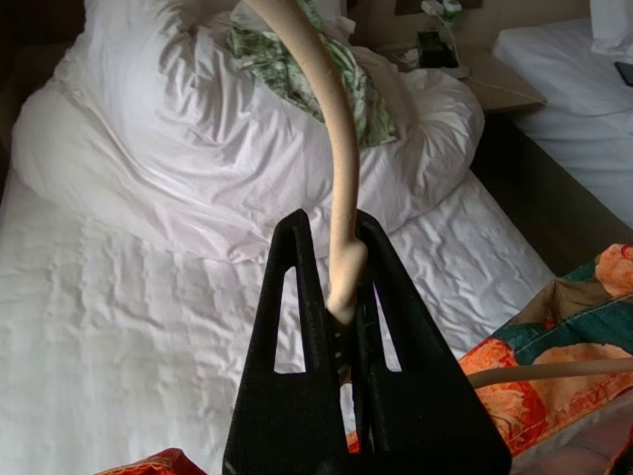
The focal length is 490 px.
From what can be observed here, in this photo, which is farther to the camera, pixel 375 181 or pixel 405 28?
pixel 405 28

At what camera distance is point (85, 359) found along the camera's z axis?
0.852 m

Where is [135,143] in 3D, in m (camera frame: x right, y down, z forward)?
(-0.374, -0.192, 0.971)

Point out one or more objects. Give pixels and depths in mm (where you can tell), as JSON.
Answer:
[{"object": "green-and-white garment", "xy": [283, 60]}, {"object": "nightstand", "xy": [500, 82], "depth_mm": 1878}, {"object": "bunched white duvet", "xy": [223, 121], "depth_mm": 908}, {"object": "cream hanger", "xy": [339, 157]}]

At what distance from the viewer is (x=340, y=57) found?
0.993 m

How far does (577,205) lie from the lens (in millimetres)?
1803

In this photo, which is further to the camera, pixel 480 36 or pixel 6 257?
pixel 480 36

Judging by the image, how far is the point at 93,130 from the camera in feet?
3.372

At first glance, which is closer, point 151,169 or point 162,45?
point 162,45

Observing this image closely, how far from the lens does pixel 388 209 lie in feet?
3.465

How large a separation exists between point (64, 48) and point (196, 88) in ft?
2.976

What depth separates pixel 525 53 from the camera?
1.919 meters

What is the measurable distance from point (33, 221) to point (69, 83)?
0.332 m

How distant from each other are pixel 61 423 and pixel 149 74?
62.7cm

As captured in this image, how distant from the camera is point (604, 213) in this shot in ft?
5.527

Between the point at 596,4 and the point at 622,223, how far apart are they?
79.3 centimetres

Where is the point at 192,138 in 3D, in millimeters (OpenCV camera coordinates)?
(-238, -188, 908)

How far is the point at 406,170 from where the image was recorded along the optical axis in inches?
42.17
